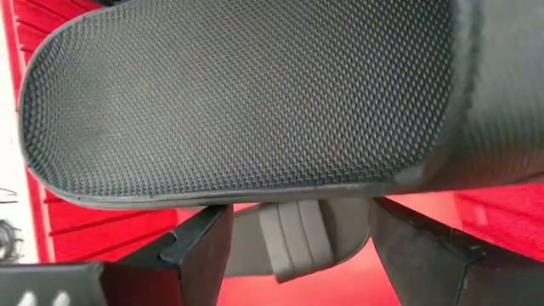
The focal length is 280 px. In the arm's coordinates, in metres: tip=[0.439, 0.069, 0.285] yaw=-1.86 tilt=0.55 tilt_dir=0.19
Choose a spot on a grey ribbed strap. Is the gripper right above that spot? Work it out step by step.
Grey ribbed strap: pixel (293, 242)
Going straight down, the gripper lands at: (299, 204)
Offset right in the image ≈ -0.052 m
Offset up in the image ≈ -0.054 m
Image right, in the arm's axes = (cos(yaw), sin(yaw)) = (cos(-1.86), sin(-1.86)) = (-0.285, -0.958)
Image up, in the arm's axes = (-sin(yaw), cos(yaw)) = (0.958, -0.285)
Move = offset right × image right + offset up × image up = -0.052 × (-0.285, -0.958) + (-0.054) × (0.958, -0.285) = (-0.037, 0.065) m
Goal = tip + move = (0.439, 0.069) + (-0.037, 0.065) = (0.402, 0.134) m
Length of the move = √((-0.037)² + 0.065²) = 0.075 m
Lined up (within 0.02 m)? 0.075 ≥ 0.02, so no
